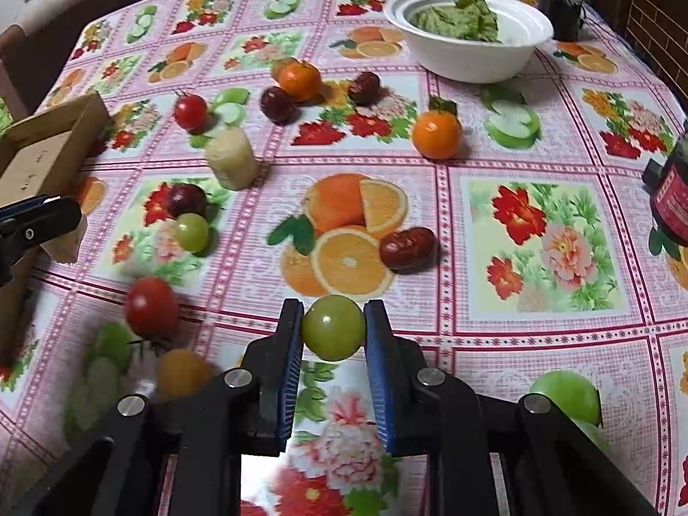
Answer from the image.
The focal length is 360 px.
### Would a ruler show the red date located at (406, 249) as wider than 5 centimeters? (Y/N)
N.

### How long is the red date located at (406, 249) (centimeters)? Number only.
3.0

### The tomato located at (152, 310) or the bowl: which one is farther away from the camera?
bowl

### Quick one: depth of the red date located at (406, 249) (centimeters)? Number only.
17.3

